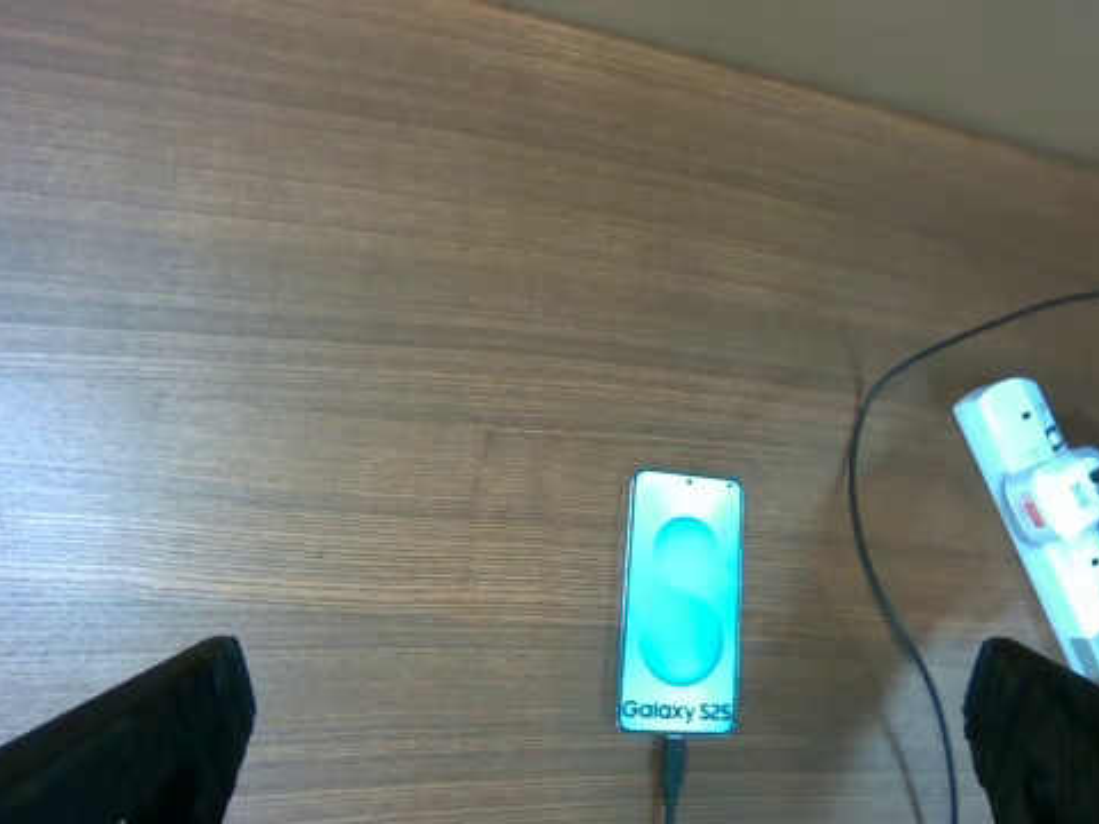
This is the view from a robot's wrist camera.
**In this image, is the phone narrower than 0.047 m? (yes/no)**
no

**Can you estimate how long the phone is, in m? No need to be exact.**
about 0.14 m

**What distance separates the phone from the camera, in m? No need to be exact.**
about 0.44 m

